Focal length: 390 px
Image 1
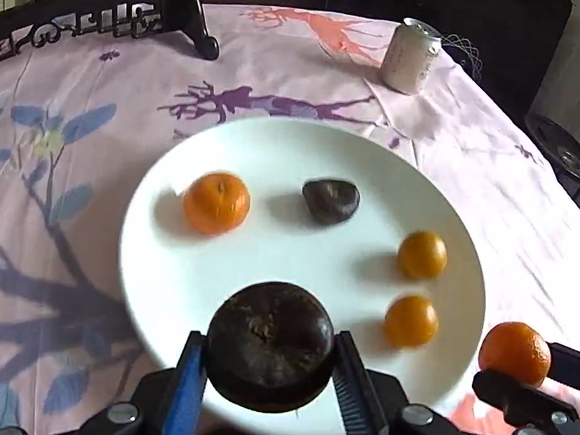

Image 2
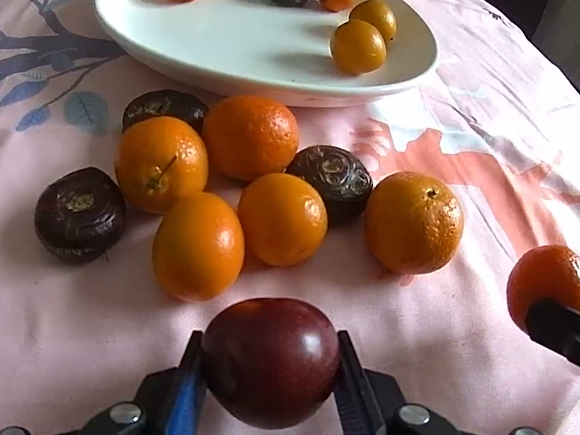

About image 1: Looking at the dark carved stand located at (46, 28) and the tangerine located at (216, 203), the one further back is the dark carved stand.
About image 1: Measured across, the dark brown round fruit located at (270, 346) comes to 3.8 cm.
